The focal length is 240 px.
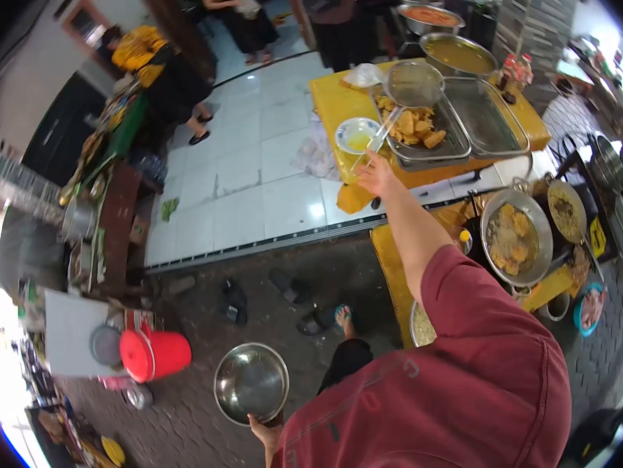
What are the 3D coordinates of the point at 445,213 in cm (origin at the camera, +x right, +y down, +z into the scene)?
(62.0, -9.7, 98.9)

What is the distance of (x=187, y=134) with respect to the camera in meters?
1.856

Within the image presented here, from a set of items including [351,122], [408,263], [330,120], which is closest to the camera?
[408,263]

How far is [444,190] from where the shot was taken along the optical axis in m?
1.250

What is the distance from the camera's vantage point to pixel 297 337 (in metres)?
1.278

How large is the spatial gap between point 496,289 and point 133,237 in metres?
2.158

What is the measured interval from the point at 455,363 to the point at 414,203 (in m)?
0.300

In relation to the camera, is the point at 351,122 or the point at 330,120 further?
the point at 330,120

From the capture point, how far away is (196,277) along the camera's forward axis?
4.972 ft

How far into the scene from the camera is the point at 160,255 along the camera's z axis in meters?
1.584

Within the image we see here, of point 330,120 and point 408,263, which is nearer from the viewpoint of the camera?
point 408,263

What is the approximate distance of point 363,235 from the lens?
138.2 centimetres

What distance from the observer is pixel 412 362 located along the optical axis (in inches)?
10.33

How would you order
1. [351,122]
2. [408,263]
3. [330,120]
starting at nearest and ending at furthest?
[408,263]
[351,122]
[330,120]

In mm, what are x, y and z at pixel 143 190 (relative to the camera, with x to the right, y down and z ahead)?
(-1385, -359, 1598)

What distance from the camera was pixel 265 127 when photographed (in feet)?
5.476

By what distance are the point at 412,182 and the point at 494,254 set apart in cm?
41.8

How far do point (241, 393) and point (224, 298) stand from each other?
3.029 feet

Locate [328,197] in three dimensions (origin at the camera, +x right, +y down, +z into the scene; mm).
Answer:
(101, -216, 1429)

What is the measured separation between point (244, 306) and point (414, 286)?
1.258 m

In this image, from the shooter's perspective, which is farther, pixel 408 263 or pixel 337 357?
pixel 337 357

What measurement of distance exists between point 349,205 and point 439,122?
1.466 ft

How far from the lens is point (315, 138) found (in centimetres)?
155.0
